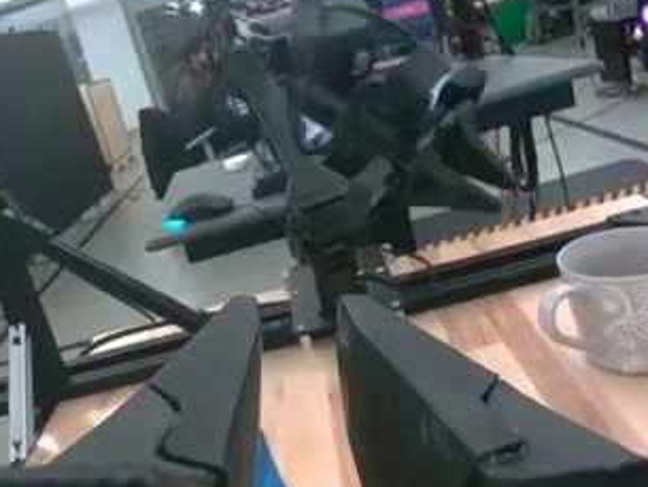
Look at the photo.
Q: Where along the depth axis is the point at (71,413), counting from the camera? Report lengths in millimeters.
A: 772
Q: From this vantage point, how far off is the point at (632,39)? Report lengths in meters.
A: 4.873
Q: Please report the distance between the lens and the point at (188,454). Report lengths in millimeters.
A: 64
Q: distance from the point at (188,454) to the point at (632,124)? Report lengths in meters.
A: 4.730
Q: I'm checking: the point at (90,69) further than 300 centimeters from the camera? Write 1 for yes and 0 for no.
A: 1
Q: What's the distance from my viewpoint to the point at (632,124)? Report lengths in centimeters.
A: 435.9
